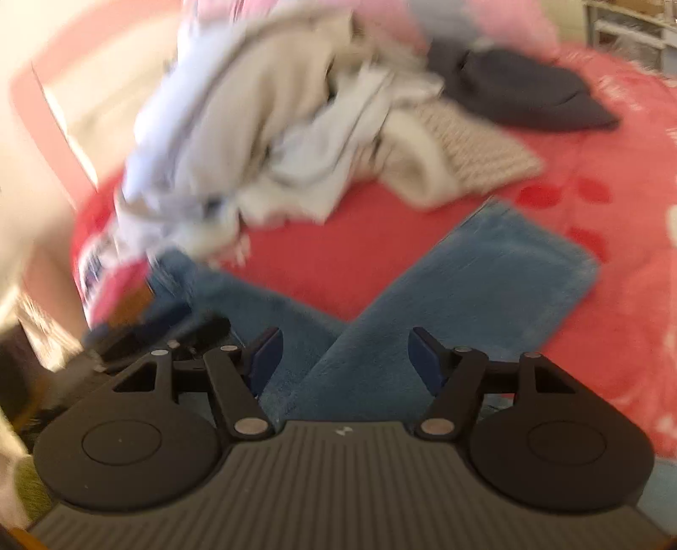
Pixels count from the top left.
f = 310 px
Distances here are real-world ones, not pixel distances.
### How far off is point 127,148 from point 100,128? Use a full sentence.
The direct distance between point 100,128 and point 127,148 works out to 11.6 cm.

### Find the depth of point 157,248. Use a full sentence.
Point 157,248 lies at roughly 37.6 cm from the camera.

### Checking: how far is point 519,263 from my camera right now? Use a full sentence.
Point 519,263 lies at roughly 22.1 cm from the camera.

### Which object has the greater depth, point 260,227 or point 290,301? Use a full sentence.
When point 260,227 and point 290,301 are compared by camera distance, the farther is point 260,227.

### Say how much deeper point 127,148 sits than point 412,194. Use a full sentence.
How much farther point 127,148 is than point 412,194 from the camera: 40.8 cm.

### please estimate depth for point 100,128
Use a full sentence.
In camera coordinates, point 100,128 has a depth of 66.2 cm.

